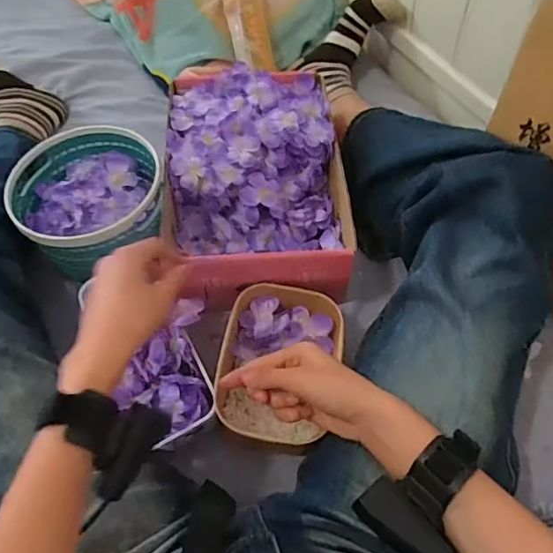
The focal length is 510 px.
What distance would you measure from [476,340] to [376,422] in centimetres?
12.0

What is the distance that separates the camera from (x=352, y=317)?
620 mm

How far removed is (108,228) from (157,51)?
498 mm

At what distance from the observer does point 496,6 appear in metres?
0.631

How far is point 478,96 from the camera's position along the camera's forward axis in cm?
72.2

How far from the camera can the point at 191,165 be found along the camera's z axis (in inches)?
24.24

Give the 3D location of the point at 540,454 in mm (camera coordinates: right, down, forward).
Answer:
(268, 181, 522)

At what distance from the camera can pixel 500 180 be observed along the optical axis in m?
0.500

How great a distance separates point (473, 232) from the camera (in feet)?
1.664

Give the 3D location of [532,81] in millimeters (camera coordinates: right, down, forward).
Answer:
(257, -196, 519)

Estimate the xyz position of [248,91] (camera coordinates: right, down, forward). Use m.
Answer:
(-0.037, -0.241, 0.668)

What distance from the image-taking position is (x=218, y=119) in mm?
650

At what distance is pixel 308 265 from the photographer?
56.8 centimetres

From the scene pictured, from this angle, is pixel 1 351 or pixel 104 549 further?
pixel 1 351

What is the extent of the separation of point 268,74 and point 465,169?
31.9 cm

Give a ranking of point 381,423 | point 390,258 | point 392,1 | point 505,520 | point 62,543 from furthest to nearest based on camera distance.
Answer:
point 392,1
point 390,258
point 381,423
point 505,520
point 62,543

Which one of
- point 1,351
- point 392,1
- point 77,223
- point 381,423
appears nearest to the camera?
point 381,423

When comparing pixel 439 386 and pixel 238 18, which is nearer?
pixel 439 386

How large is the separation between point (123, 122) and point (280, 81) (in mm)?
276

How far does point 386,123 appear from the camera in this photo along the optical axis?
70.4 cm

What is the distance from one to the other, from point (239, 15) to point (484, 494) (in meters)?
0.755

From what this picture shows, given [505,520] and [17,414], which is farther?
[17,414]

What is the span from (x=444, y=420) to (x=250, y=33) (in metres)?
0.660
